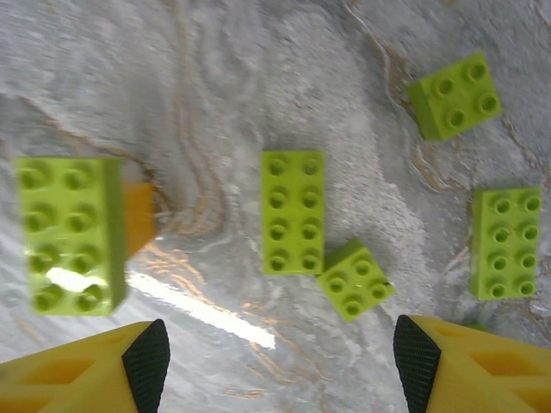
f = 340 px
1. Reading across the image the way English is read, which one comes later, the small brick at (355, 280) or the green toy brick at (73, 232)?
the small brick
2. To check whether a tray fits between them, you run a ruler from the small brick at (355, 280) toward the green toy brick at (73, 232). Which way in the picture does it point, right or left?
left
